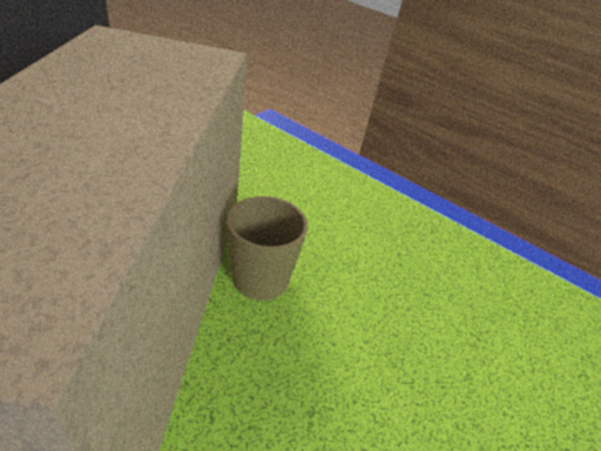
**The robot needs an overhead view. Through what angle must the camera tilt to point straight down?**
50°

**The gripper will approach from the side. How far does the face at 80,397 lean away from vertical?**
0°

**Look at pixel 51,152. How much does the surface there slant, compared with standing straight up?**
90°

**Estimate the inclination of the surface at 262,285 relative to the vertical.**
6°

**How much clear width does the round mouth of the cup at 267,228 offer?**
4.6 cm

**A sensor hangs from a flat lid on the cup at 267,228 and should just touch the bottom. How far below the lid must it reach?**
4.9 cm

